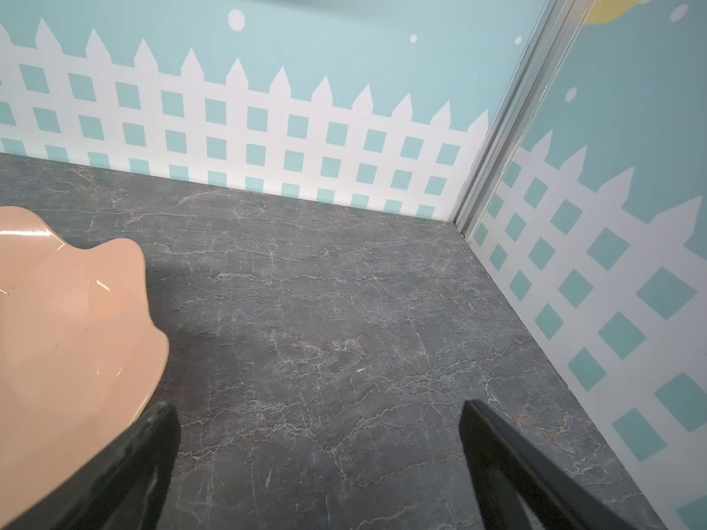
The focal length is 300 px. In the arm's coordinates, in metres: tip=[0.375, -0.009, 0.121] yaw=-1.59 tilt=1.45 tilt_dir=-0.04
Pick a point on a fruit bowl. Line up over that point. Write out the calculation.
Fruit bowl: pixel (36, 348)
Going straight down, the gripper lands: below the image
Error right in the image: about -0.175 m
Error up in the image: about 0.084 m
Image right, in the arm's axes = (cos(yaw), sin(yaw)) = (cos(-1.59), sin(-1.59)) = (-0.019, -1.000)
Image up, in the arm's axes = (-sin(yaw), cos(yaw)) = (1.000, -0.019)
Move = error right * image right + error up * image up = -0.175 * (-0.019, -1.000) + 0.084 * (1.000, -0.019) = (0.087, 0.173) m
Target = tip + move = (0.375, -0.009) + (0.087, 0.173) = (0.462, 0.164) m
Distance to move = sqrt(0.087^2 + 0.173^2) = 0.194 m
Lined up before moving (within 0.02 m)? 0.194 >= 0.02, so no
